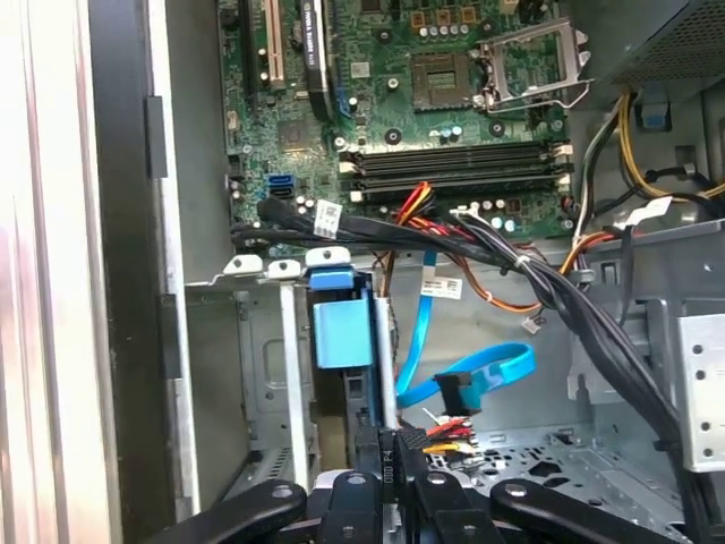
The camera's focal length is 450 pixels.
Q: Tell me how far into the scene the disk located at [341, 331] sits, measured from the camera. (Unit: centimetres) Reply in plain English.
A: Measured from the camera, the disk located at [341, 331] is 17.9 centimetres away.
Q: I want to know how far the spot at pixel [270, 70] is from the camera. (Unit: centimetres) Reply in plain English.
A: The distance between the lens and the spot at pixel [270, 70] is 31.1 centimetres.
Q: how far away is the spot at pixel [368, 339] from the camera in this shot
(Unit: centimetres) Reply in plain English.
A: The camera sees the spot at pixel [368, 339] at a depth of 17.9 centimetres.
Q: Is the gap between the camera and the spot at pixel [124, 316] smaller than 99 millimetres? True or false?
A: false
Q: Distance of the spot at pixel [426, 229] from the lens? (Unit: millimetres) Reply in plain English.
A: The spot at pixel [426, 229] sits 269 millimetres from the camera.
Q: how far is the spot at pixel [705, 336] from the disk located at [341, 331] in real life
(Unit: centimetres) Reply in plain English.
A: The actual distance between the disk located at [341, 331] and the spot at pixel [705, 336] is close to 14.2 centimetres.
